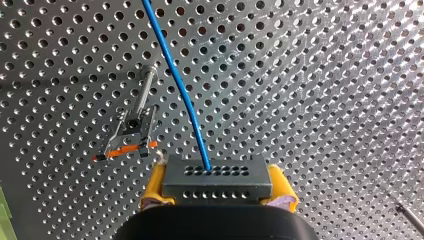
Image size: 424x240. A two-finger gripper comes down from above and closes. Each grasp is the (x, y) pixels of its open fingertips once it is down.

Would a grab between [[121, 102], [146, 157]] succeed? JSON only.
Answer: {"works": true}

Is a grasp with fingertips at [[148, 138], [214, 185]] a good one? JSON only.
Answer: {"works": false, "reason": "finger_hits_object"}

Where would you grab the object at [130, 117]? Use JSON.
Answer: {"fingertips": [[124, 92], [135, 165]]}

